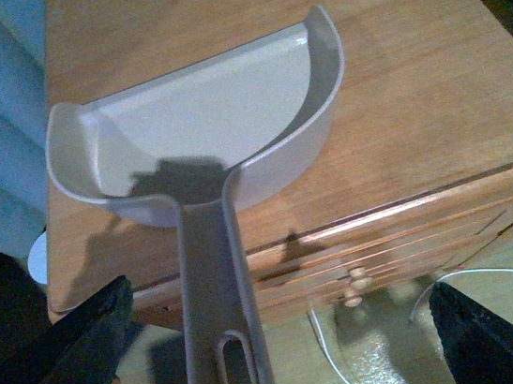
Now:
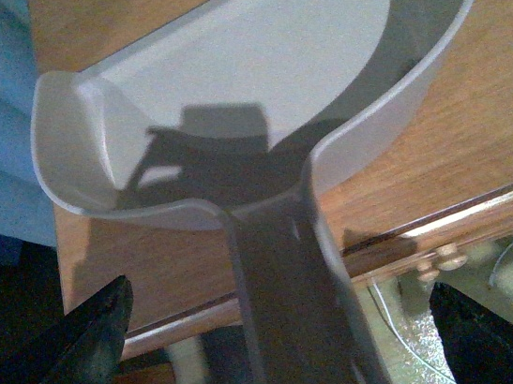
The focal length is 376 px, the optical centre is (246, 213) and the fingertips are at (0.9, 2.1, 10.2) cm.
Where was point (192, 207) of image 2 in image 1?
[157, 199]
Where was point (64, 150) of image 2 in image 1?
[68, 157]
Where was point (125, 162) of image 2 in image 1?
[110, 173]
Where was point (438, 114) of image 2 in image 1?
[330, 162]
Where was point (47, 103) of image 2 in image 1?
[58, 124]
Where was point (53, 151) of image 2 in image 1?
[61, 157]
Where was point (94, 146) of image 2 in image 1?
[89, 158]
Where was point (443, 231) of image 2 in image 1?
[328, 238]
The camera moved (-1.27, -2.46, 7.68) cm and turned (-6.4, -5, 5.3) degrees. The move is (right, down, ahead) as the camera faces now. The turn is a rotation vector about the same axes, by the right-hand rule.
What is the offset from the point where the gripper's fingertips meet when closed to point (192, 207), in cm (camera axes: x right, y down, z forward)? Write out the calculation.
Same point in image 1: (157, 199)
Lens distortion: small
Corrected for the turn = (157, 199) rotated by (6.4, 5, -5.3) degrees = (188, 164)
Disparity in y = 164 - 207 = -43 px
Pixels from centre = 164 - 213 = -49 px
Depth = (focal length · move down - pixels from centre · move ahead) / disparity = (376 · (-2.46) - (-49) · 7.68) / (-43) = (-924.96 - (-376.32)) / (-43) = -548.64 / (-43) = 12.8 cm
Right of the camera = (x - centre x) · depth / focal length = (192 - 246) · 12.8 / 376 = -1.8 cm
Down from the camera = (y - centre y) · depth / focal length = (207 - 213) · 12.8 / 376 = -0.2 cm
From the fingertips = (right, down, depth) - fingertips = (-1.8, -0.2, 12.8) - (0.9, 2.1, 10.2) = (-2.7, -2.3, 2.6) cm
Would closing now pinch that exact spot? no
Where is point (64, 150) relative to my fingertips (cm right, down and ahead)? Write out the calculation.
Same point in image 1: (68, 157)
Lens distortion: small
Corrected for the turn = (68, 157) rotated by (6.4, 5, -5.3) degrees = (97, 131)
Disparity in x = 97 - 64 = 33 px
Pixels from centre = 97 - 246 = -149 px
Depth = (focal length · move right - pixels from centre · move ahead) / disparity = (376 · (-1.27) - (-149) · 7.68) / 33 = (-477.52 - (-1144.32)) / 33 = 666.8 / 33 = 20.2 cm
Right of the camera ≈ -9.9 cm
Down from the camera ≈ -3.4 cm
From the fingertips = (right, down, depth) - fingertips = (-9.9, -3.4, 20.2) - (0.9, 2.1, 10.2) = (-10.8, -5.5, 10.0) cm
Would closing now pinch that exact spot? no
